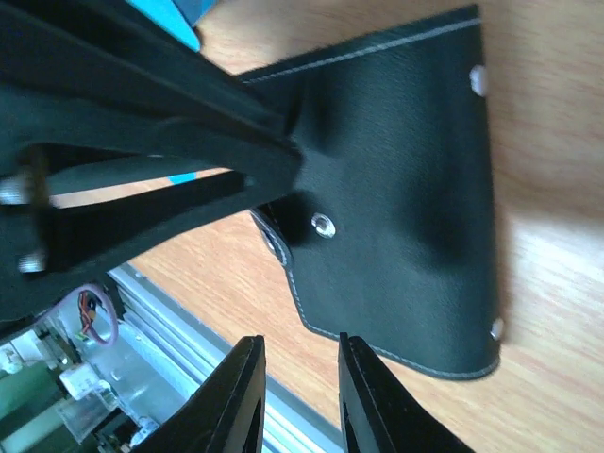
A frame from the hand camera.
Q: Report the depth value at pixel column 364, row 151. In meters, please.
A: About 0.101 meters.
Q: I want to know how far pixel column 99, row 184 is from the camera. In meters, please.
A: About 0.109 meters.
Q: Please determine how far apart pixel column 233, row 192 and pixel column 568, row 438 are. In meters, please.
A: About 0.138 meters.
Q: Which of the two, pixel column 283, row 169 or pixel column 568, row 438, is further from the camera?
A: Pixel column 568, row 438.
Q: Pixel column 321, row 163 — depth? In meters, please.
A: About 0.113 meters.
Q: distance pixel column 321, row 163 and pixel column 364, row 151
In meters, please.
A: About 0.016 meters.
